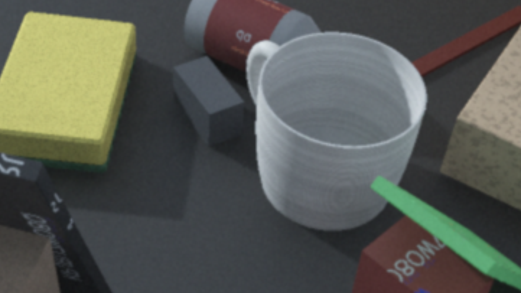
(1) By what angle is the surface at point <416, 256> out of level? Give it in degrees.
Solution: About 0°.
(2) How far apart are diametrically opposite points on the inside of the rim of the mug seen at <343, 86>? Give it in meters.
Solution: About 0.088 meters.
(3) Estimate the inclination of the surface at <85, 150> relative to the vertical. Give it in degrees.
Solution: About 1°.
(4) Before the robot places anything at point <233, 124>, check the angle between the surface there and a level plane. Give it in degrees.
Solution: About 90°.
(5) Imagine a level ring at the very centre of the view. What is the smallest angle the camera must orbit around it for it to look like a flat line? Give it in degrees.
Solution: About 46°.
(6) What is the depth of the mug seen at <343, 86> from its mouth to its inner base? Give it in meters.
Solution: About 0.069 meters.
